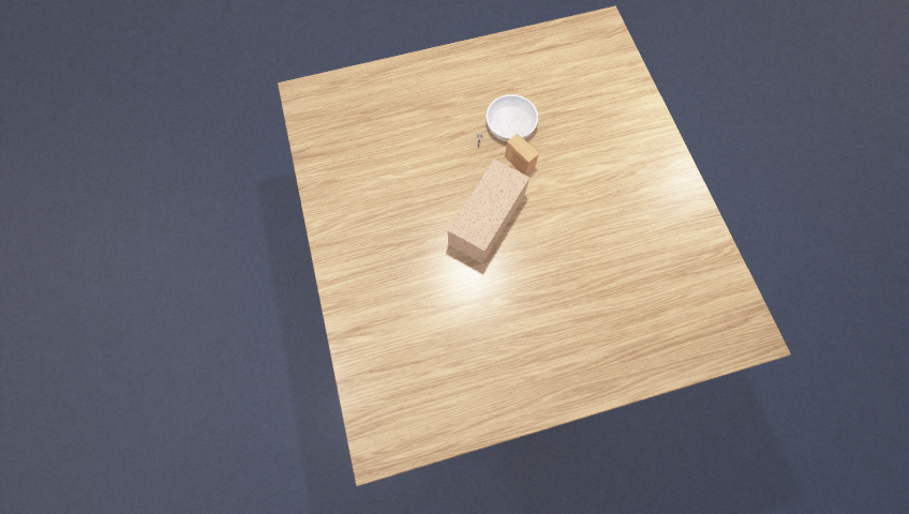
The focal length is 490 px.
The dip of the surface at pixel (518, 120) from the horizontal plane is 0 deg.
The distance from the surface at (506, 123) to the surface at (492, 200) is 28.1 cm.
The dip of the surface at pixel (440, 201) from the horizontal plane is 0 deg.
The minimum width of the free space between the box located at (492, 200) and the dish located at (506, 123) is 9.8 cm.
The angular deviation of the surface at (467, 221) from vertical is 90 deg.
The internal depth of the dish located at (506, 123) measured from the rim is 3.1 cm.
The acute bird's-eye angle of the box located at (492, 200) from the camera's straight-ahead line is 31 deg.
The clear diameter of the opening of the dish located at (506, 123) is 12.4 cm.
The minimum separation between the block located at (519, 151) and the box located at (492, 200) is 4.4 cm.
